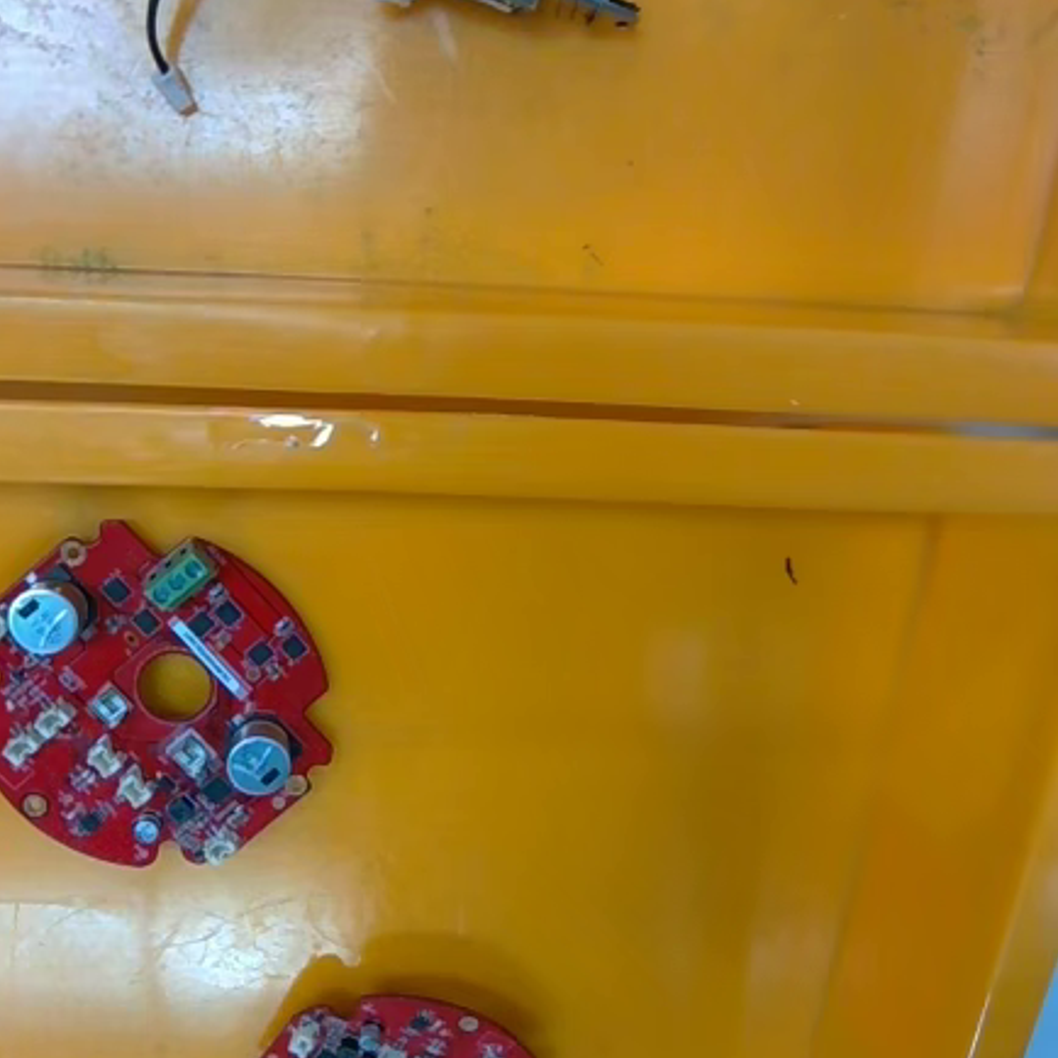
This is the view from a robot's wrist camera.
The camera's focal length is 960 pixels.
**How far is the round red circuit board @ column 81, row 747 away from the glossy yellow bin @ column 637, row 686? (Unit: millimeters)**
About 150 mm.

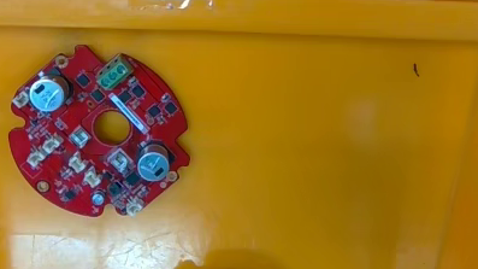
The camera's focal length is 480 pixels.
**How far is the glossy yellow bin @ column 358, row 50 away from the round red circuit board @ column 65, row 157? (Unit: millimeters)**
About 166 mm.

